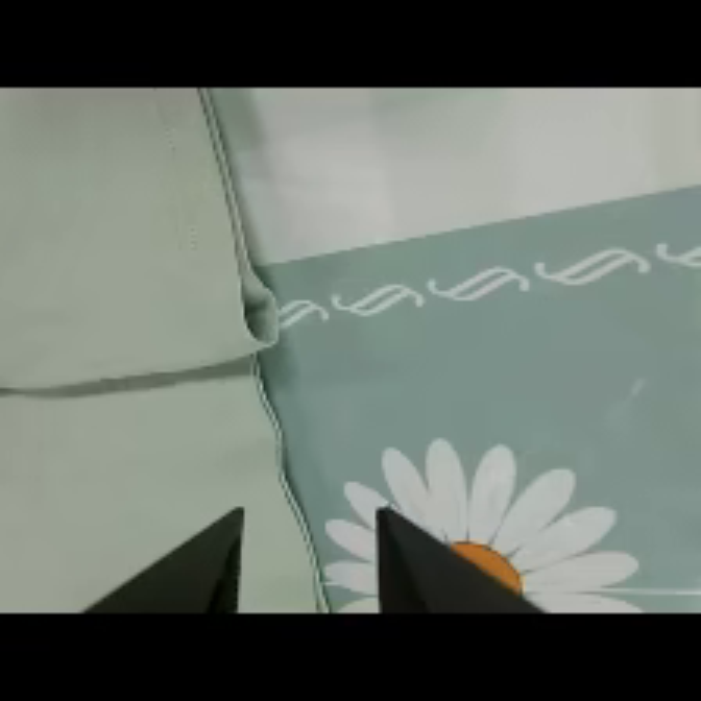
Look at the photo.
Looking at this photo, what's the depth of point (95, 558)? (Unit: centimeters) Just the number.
36.9
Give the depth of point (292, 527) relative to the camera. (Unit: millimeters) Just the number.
321
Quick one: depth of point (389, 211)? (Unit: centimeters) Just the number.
25.8
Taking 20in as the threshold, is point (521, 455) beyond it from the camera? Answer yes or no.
no
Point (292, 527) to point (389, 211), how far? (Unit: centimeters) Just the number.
14.6
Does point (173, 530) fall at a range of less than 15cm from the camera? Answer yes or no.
no
